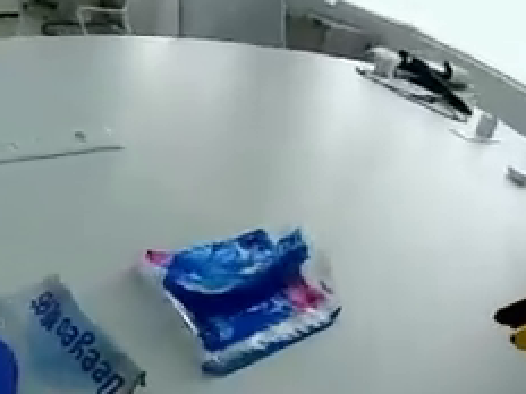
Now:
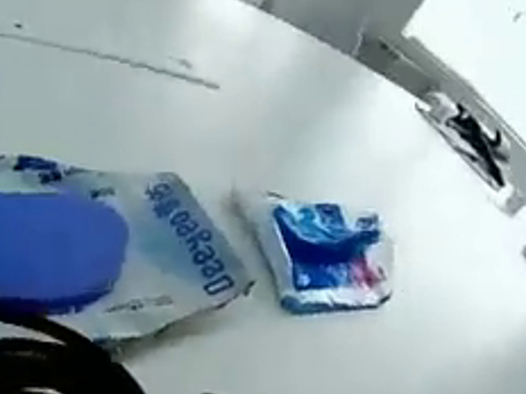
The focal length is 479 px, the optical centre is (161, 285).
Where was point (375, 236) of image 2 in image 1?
[303, 252]
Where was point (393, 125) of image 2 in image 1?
[330, 104]
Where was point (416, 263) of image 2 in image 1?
[376, 248]
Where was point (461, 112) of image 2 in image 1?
[404, 57]
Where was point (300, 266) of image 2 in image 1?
[219, 320]
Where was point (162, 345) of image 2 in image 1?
out of view
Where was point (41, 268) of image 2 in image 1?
out of view
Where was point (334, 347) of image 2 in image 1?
out of view
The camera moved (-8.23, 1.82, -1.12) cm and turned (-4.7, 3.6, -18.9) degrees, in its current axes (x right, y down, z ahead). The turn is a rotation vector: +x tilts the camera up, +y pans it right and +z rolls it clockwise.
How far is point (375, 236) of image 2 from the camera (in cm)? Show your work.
In image 1: (303, 252)
Lens distortion: too large to triangulate
Depth by eye ≈ 36.3 cm
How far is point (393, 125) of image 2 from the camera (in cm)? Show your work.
In image 1: (330, 104)
Lens distortion: too large to triangulate
Depth by eye ≈ 85.6 cm
